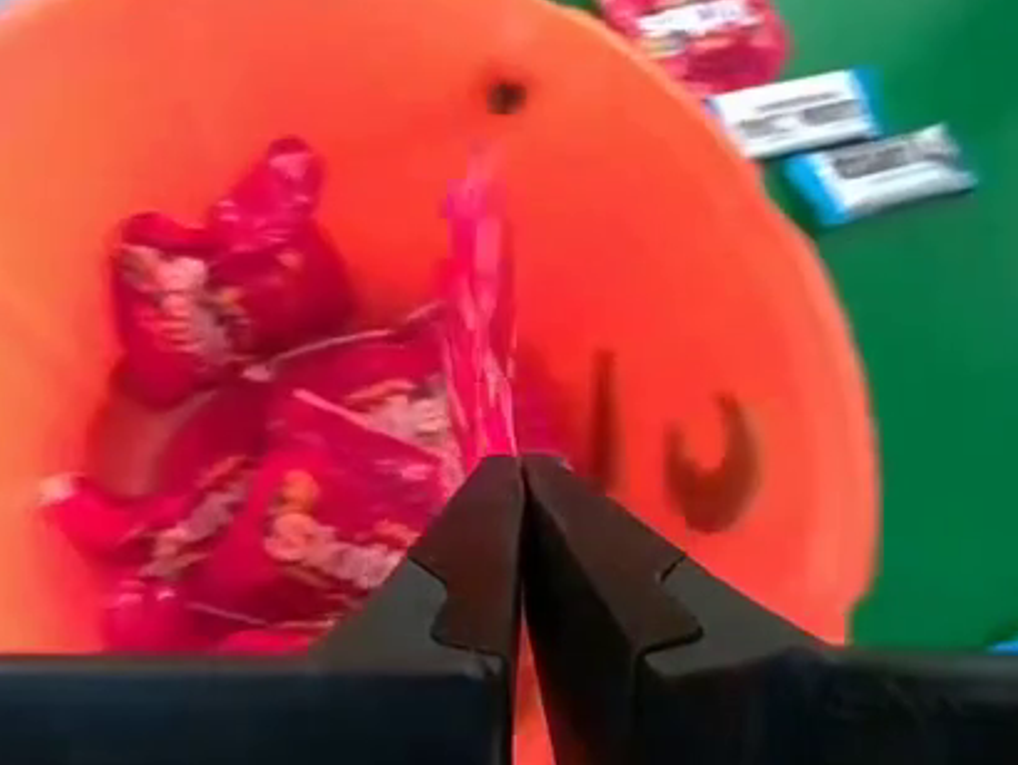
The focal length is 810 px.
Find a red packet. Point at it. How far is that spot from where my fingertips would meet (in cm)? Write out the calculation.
Where the fingertips would meet: at (526, 495), depth ≈ 11.0 cm
Red packet: at (229, 286), depth ≈ 20.7 cm
Ahead = object depth - fingertip depth = 20.7 - 11.0 = 9.7 cm
Right of the fingertips ≈ -6.7 cm
Down from the fingertips ≈ -3.7 cm
Distance = √(ahead² + right² + down²) = √(9.7² + (-6.7)² + (-3.7)²) = 12.4 cm
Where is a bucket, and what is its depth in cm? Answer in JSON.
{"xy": [90, 113], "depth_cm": 15.4}
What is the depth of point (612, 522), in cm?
8.2
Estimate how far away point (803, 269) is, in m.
0.151
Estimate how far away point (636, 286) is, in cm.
19.0
